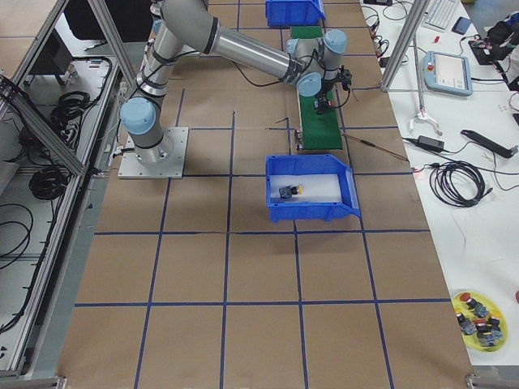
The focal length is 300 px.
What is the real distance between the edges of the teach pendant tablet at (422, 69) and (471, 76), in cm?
24.1
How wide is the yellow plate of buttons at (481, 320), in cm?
18.2
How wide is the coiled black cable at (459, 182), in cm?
20.6
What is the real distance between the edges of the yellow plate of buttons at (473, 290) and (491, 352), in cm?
18.3
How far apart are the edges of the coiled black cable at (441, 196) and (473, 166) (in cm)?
21.3
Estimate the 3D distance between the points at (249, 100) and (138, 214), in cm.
70.2
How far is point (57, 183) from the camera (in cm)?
190.3
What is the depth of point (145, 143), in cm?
109.9
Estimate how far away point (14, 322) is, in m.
1.516
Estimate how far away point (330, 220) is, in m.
1.078
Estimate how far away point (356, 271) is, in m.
0.989
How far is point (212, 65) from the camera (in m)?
1.504
